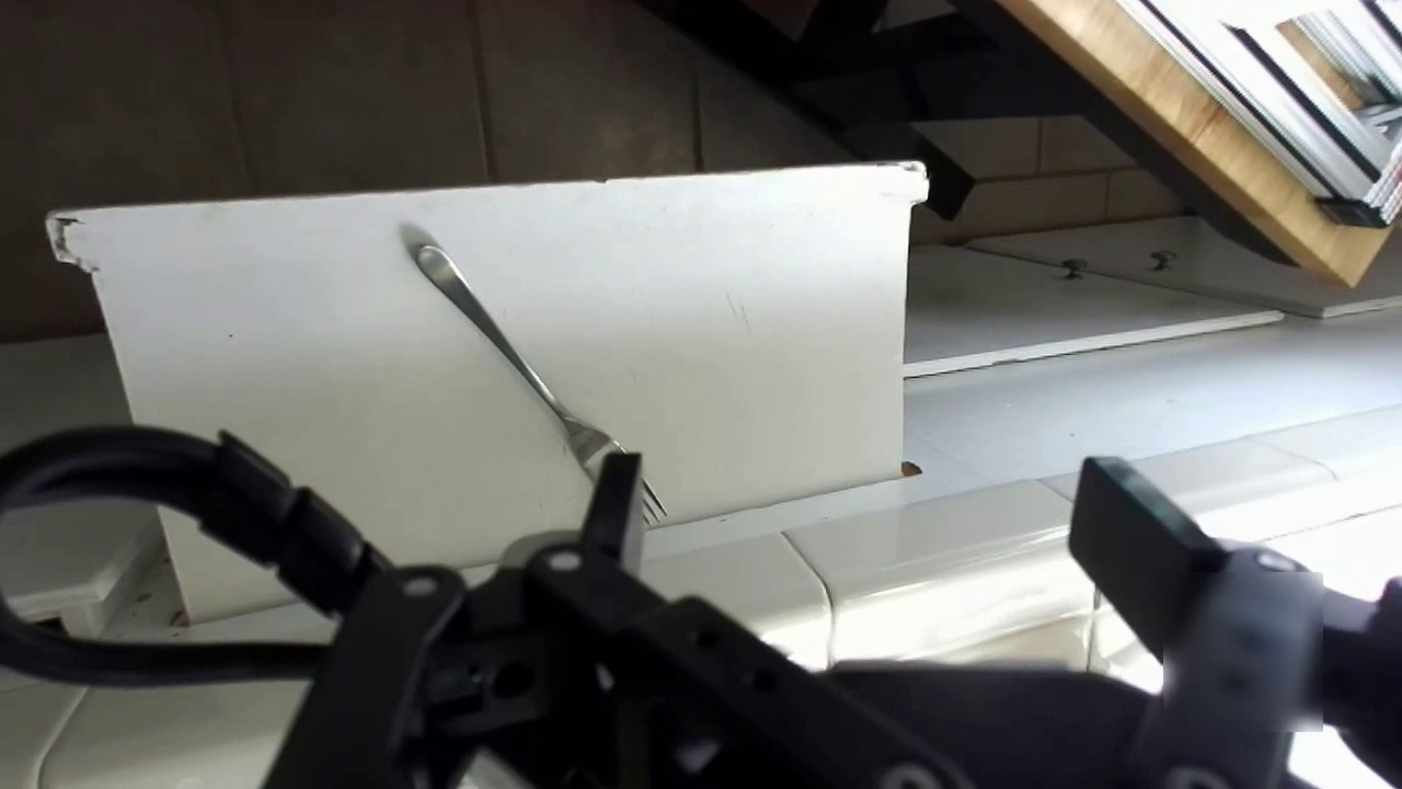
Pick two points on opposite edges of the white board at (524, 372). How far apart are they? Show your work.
Real size ≈ 37.6 cm
Edges: (128, 395), (900, 351)
Size in the image = √((900 - 128)² + (395 - 351)²) = 773 px
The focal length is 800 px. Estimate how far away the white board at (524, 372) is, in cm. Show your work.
Distance = focal length · real size / size in the image = 800 · 37.6 / 773 = 38.9 cm
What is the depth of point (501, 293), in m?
0.38
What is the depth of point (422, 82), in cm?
106.6
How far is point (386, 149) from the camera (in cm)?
107.6
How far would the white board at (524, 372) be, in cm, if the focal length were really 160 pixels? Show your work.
Distance = focal length · real size / size in the image = 160 · 37.6 / 773 = 7.8 cm
